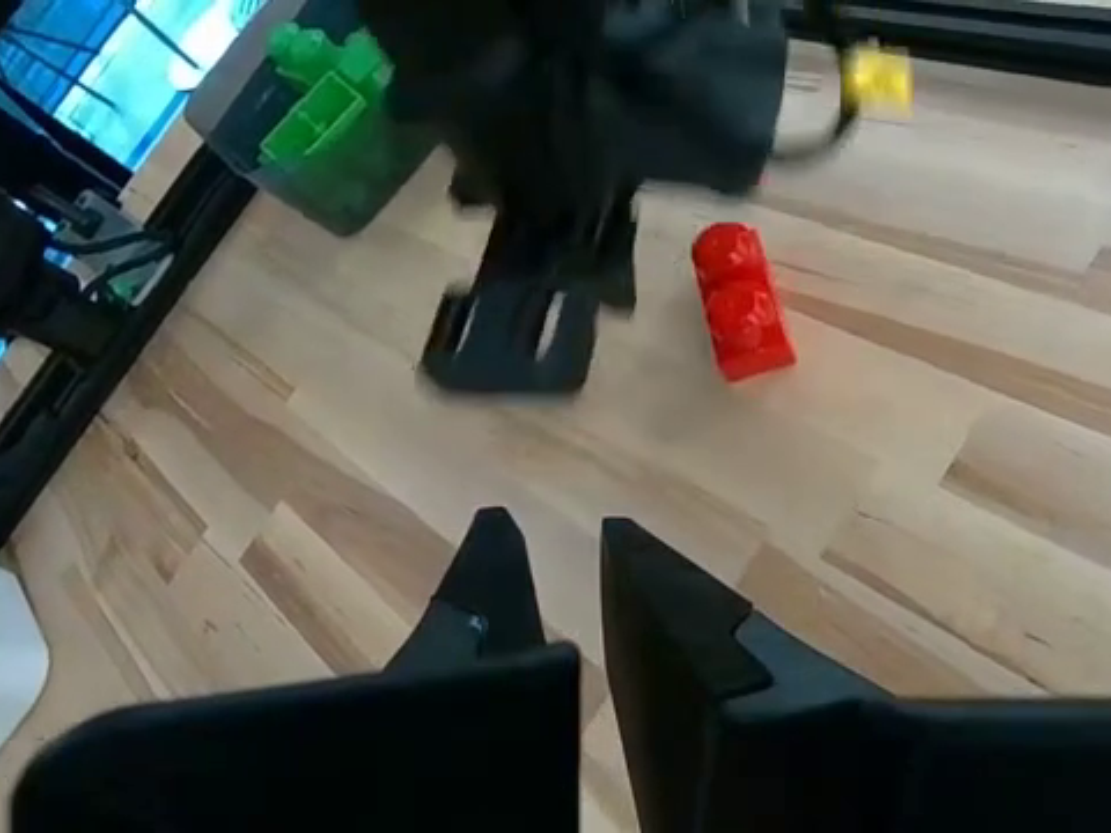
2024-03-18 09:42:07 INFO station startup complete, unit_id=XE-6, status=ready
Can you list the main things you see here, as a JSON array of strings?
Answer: ["black gripper fingers", "black robot arm", "red block", "bin with green pieces", "yellow object", "wooden surface"]
What's the real length of the red block @ x=739, y=301, longest dimension? Tell me briefly.
Answer: Somewhere around 2.6 in.
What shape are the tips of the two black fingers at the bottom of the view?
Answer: They taper to blunt, wedge-like points.
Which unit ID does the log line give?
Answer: XE-6
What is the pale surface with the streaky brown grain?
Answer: It is a wooden tabletop or work surface made of joined strips.
